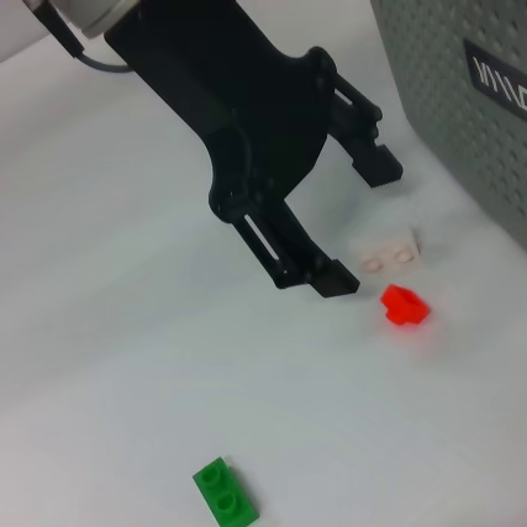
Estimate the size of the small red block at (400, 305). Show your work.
Real span ≈ 2.1 cm
Edges: (385, 292), (419, 322)
Span in pixels = sqrt((419 - 385)^2 + (322 - 292)^2) = 45 px
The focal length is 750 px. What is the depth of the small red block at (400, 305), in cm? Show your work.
Distance = focal length * real span / span in pixels = 750 * 2.1 / 45 = 35.0 cm
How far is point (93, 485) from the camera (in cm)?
36.4
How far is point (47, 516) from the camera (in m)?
0.363
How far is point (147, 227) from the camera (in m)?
0.474
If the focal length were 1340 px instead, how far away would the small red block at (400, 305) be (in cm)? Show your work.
Distance = focal length * real span / span in pixels = 1340 * 2.1 / 45 = 62.5 cm
